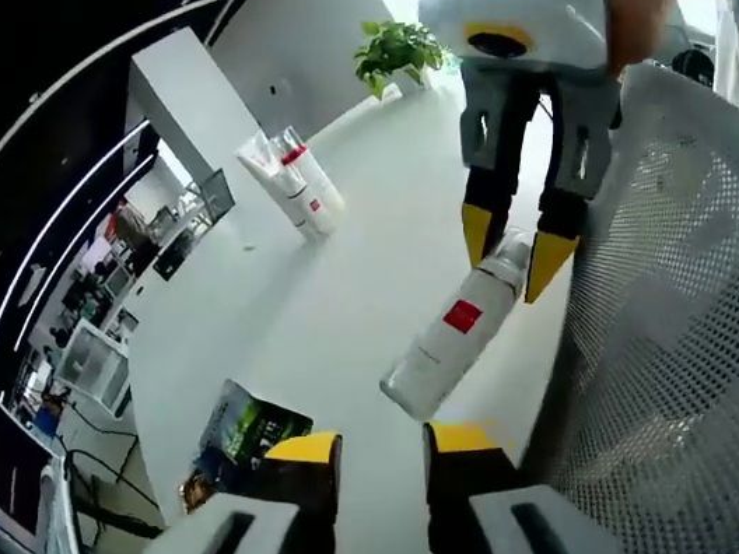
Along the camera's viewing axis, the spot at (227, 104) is 2.402 metres out.
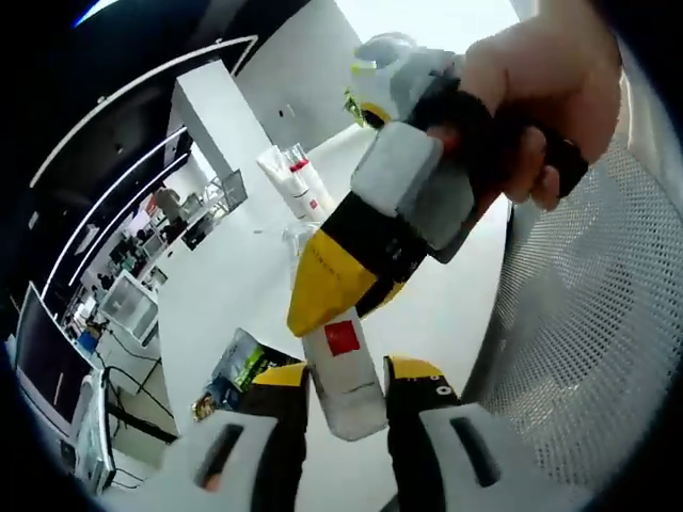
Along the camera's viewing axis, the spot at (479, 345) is 0.162 metres out.
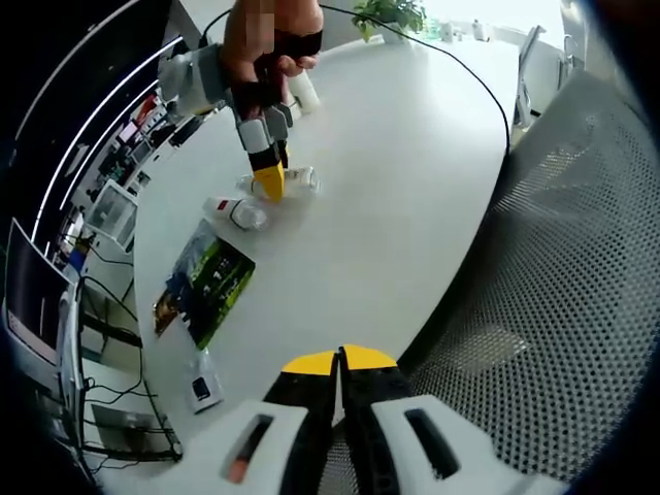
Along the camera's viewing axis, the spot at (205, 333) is 0.189 metres out.
